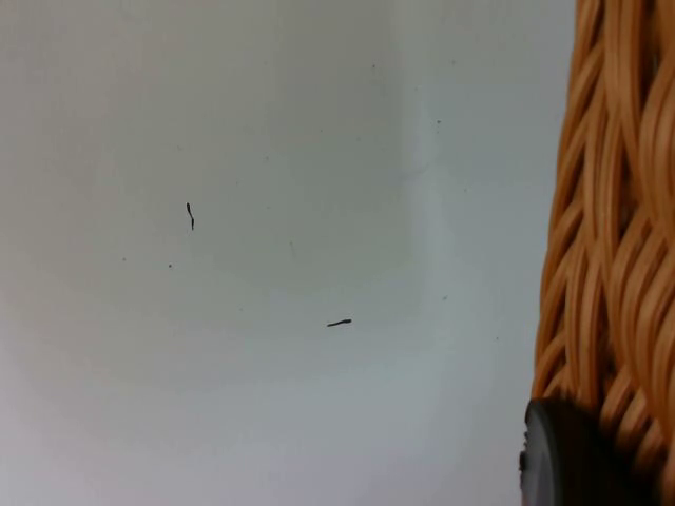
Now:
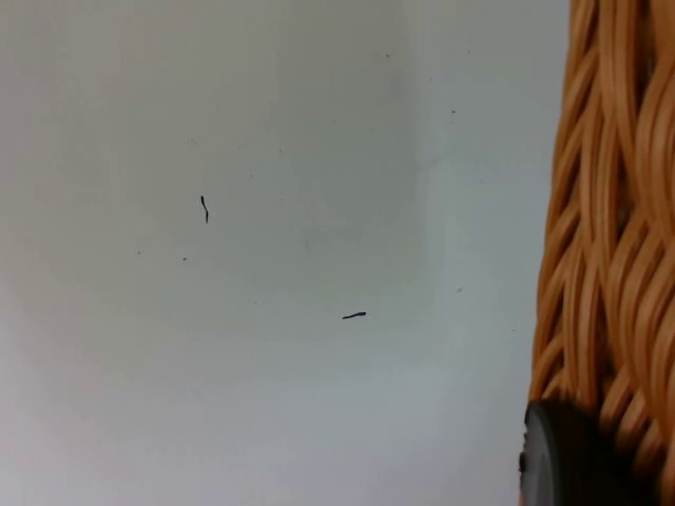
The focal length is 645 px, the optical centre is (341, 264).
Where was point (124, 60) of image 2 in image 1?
[113, 69]
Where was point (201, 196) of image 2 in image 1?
[187, 203]
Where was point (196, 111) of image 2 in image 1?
[185, 119]
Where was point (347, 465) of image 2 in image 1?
[333, 470]
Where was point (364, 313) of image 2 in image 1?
[349, 320]
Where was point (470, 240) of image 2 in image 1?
[456, 248]
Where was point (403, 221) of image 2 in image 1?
[389, 229]
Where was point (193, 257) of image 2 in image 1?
[180, 264]
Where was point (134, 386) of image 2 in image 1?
[121, 392]
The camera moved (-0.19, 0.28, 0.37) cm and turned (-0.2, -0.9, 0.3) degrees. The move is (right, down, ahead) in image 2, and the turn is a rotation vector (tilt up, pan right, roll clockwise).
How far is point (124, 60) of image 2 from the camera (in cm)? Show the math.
In image 1: (113, 69)
Lens distortion: small
Without the rotation = (113, 69) rotated by (0.2, 0.9, -0.3) degrees = (123, 69)
Disparity in y = 69 - 60 = 9 px, too small to triangulate
Depth ≈ 30.6 cm
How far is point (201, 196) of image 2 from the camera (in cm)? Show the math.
In image 1: (187, 203)
Lens distortion: small
Without the rotation = (187, 203) rotated by (0.2, 0.9, -0.3) degrees = (197, 202)
Disparity in y = 202 - 196 = 6 px, too small to triangulate
Depth ≈ 32.5 cm
